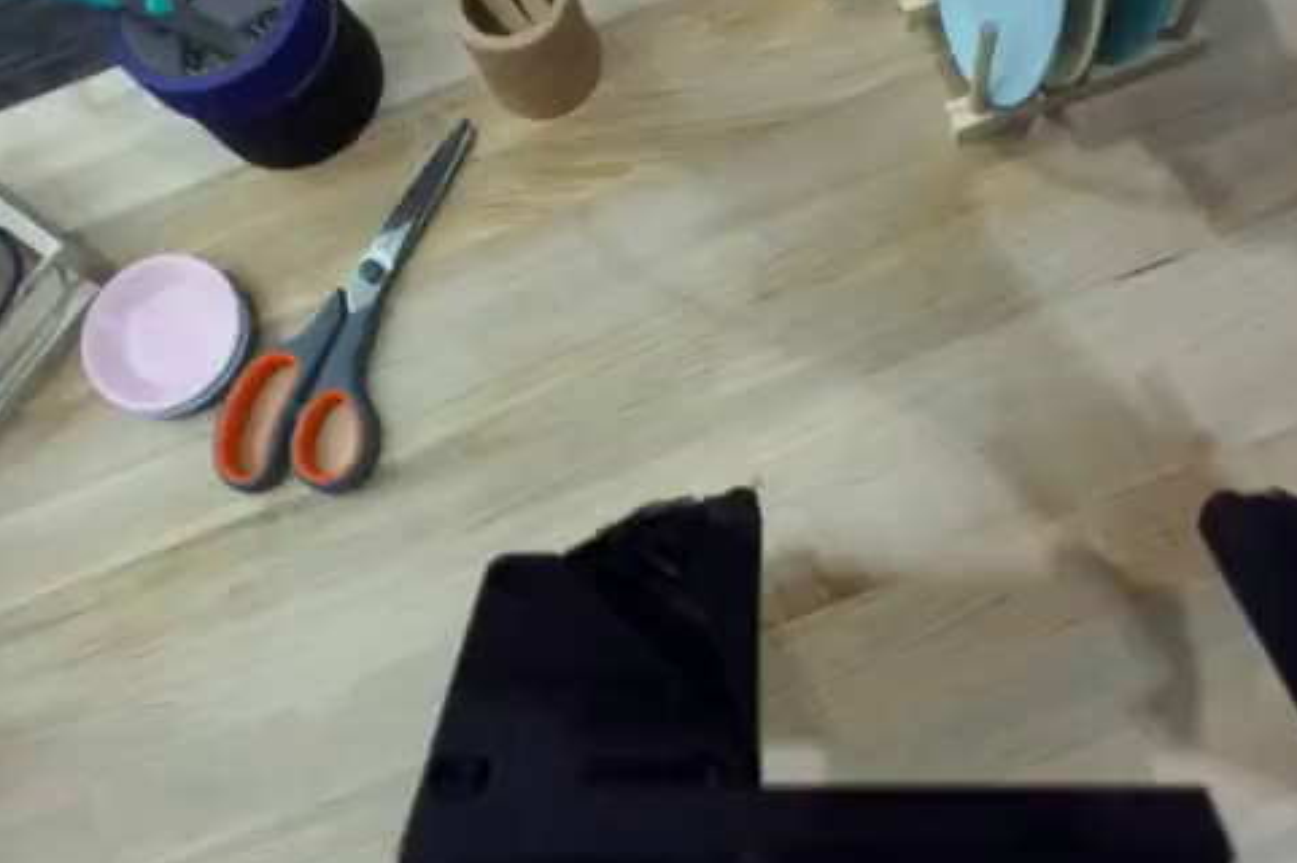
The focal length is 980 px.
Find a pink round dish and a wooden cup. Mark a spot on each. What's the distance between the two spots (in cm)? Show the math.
Pink round dish: pixel (168, 333), depth: about 47.9 cm
Wooden cup: pixel (527, 25), depth: about 46.8 cm
Offset across the image: about 22.9 cm
Depth offset = 47.9 - 46.8 = 1.1 cm
Straight-line distance = sqrt(offset across the image^2 + depth offset^2) = sqrt(22.9^2 + 1.1^2) = 22.9 cm
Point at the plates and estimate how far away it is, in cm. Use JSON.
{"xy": [1017, 12], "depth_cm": 40.7}
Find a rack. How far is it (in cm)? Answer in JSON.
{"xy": [990, 120], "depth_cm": 46.3}
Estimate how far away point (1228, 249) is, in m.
0.45
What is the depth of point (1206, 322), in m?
0.44
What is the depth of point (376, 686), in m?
0.44
